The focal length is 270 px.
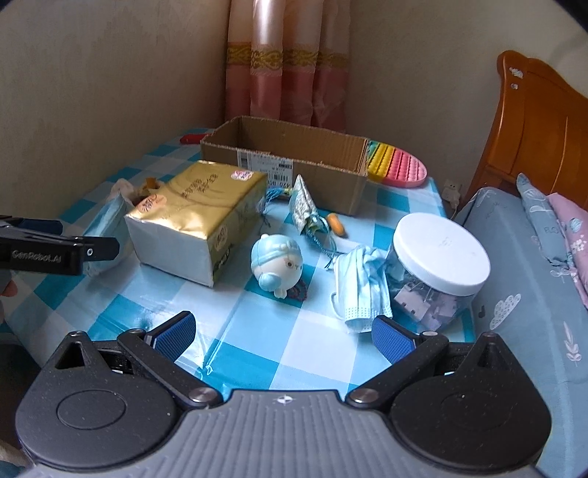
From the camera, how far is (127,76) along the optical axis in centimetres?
34.5

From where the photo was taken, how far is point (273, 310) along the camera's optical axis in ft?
0.780

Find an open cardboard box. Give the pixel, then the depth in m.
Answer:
(294, 162), 0.325 m

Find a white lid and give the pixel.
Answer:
(439, 257)

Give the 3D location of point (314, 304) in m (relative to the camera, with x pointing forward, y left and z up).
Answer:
(0.247, -0.025, -0.047)

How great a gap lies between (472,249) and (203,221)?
0.809 ft

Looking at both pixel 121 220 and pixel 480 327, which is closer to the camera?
pixel 121 220

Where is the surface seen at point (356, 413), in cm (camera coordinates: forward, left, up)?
(5.1, -1.5, -3.5)

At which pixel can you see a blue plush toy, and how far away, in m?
(278,265), 0.226 m

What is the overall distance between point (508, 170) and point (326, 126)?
0.759m

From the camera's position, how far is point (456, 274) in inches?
7.44

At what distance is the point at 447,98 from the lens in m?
0.861

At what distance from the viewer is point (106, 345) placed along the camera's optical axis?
7.8 centimetres

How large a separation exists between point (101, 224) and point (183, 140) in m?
0.355

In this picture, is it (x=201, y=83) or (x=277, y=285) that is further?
(x=201, y=83)

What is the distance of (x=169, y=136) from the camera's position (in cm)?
53.0

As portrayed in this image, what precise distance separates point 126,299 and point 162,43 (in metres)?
0.489

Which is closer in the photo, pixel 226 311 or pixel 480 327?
pixel 226 311

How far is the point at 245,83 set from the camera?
61.8 cm

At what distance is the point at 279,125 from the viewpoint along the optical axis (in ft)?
1.397
